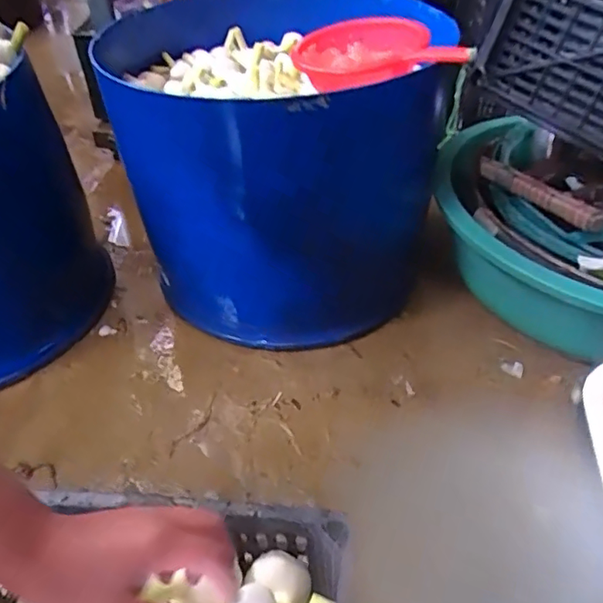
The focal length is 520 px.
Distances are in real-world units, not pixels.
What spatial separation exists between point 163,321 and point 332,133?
0.515 meters

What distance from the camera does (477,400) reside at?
2.989 ft

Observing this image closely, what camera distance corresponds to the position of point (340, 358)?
0.985m

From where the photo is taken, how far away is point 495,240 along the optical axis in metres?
0.901

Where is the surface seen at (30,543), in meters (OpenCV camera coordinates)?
(-0.151, 0.135, 0.284)

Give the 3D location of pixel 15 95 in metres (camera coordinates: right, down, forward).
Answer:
(-0.448, -0.320, 0.851)

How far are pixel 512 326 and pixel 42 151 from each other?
0.907 m

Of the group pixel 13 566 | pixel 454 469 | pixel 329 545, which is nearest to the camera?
pixel 13 566

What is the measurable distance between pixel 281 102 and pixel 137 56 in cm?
56.6

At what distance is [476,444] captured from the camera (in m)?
0.835

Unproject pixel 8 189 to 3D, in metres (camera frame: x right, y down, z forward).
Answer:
(-0.462, -0.174, 0.846)

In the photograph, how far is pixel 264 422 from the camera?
0.878 metres

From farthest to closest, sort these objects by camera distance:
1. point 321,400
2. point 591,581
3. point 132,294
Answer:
point 132,294 > point 321,400 > point 591,581

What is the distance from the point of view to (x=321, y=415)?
89.3 cm

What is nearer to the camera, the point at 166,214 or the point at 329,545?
the point at 329,545

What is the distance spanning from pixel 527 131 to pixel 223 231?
643 millimetres

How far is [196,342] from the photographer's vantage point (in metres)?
1.050

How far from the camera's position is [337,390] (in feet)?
3.058

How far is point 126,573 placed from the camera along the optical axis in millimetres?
291

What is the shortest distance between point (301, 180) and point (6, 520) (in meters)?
0.787

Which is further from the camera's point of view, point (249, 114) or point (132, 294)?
point (132, 294)

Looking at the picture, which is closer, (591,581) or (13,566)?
(13,566)

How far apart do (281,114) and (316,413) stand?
18.89 inches
